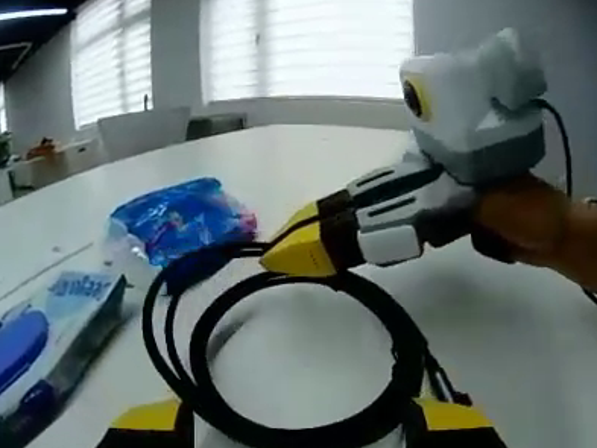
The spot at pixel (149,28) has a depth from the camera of 99.2 inches.
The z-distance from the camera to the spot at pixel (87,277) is 8.1 inches.
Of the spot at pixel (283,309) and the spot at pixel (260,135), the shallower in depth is the spot at pixel (283,309).
